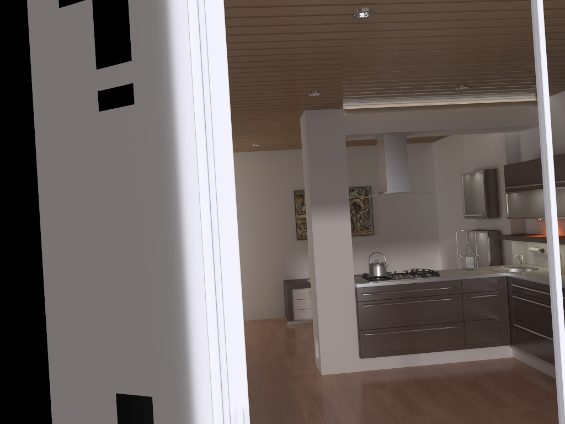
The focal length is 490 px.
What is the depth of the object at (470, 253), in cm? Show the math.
Edge pixels: (468, 241), (470, 269)
Physical size ≈ 31.4 cm
Size in the image = √((470 - 468)² + (269 - 241)²) = 28 px
Distance = focal length × physical size / size in the image = 490 × 31.4 / 28 = 549.5 cm
